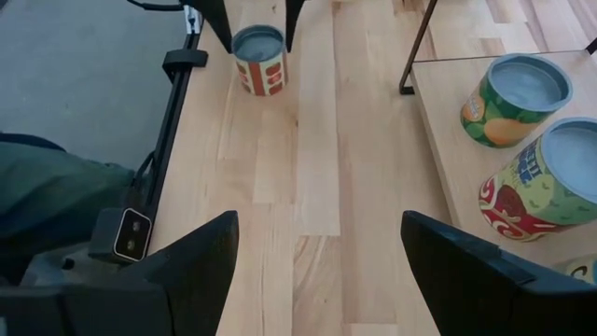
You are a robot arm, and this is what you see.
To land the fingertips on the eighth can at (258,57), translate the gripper 5.5 cm to the left, 5.4 cm up and 27.6 cm forward.
